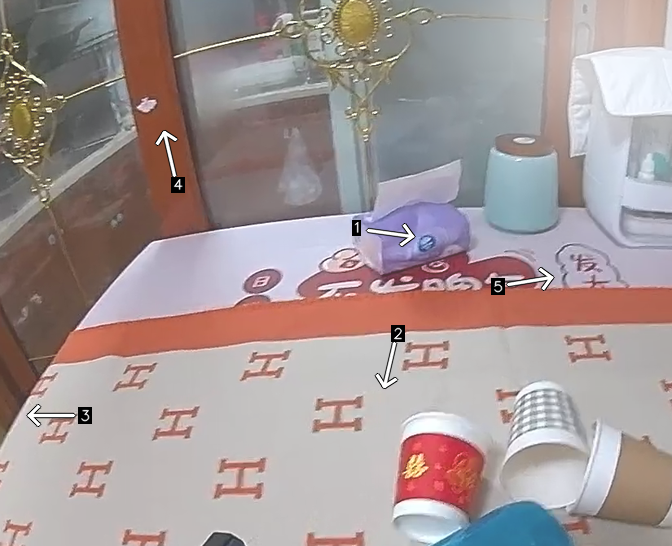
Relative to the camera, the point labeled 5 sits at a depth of 59 cm.
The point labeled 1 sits 64 cm from the camera.
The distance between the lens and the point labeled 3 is 53 cm.
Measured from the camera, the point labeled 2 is 46 cm away.
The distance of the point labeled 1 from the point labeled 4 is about 47 cm.
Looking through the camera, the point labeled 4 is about 80 cm away.
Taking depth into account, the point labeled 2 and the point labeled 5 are 28 cm apart.
